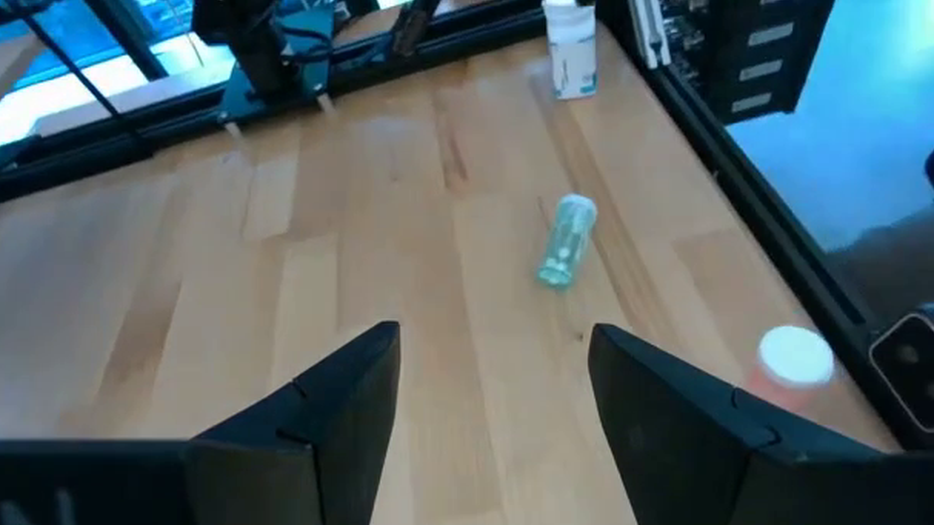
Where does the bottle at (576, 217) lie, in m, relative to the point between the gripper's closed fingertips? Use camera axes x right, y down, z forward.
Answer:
(0.072, -0.049, 0.221)
